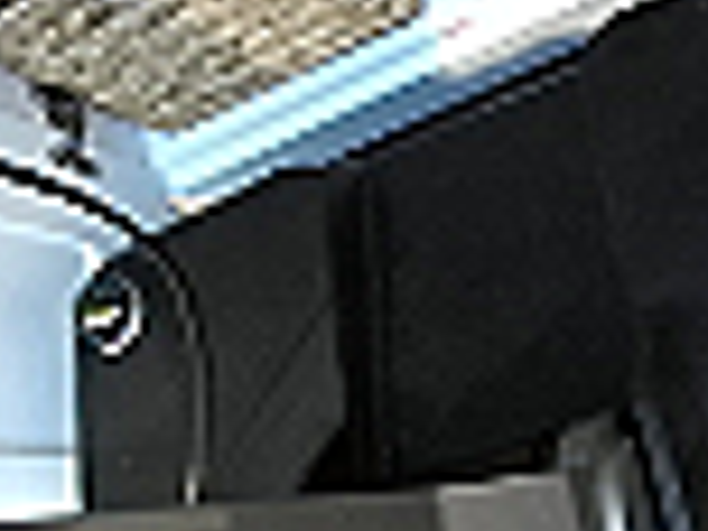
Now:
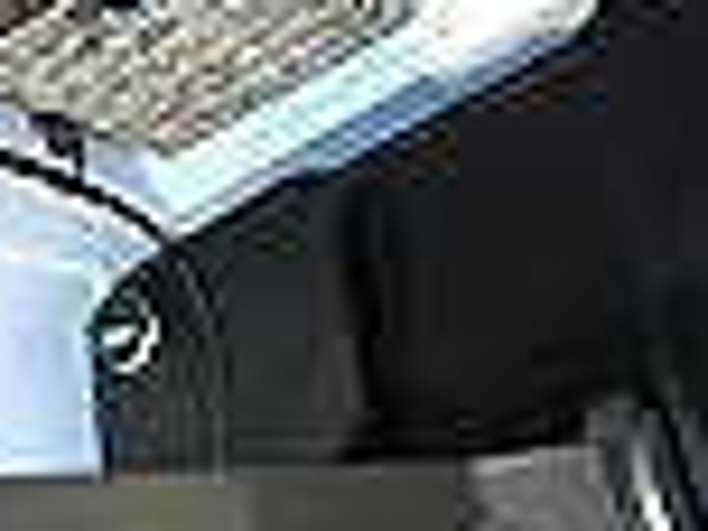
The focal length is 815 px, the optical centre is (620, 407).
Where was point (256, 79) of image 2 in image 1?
[266, 61]
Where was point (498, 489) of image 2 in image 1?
[460, 517]
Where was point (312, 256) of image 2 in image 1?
[302, 251]
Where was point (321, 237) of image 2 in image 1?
[313, 233]
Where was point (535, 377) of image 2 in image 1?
[517, 390]
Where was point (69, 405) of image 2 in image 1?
[52, 380]
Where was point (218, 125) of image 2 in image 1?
[221, 107]
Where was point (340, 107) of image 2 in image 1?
[344, 97]
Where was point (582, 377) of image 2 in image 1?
[563, 393]
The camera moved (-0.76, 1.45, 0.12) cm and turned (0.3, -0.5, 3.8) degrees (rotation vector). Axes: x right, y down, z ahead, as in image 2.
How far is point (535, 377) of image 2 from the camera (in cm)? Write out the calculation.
In image 1: (517, 390)
Lens distortion: small
Without the rotation = (517, 390) rotated by (-0.3, 0.5, -3.8) degrees = (523, 401)
Shift in y = 401 - 377 = 24 px
Pixels from centre = 401 - 407 = -6 px
Depth = (focal length * move down - pixels from centre * move ahead) / shift = (815 * 1.45 - (-6) * 0.12) / 24 = (1181.75 - (-0.72)) / 24 = 1182.47 / 24 = 49.3 cm
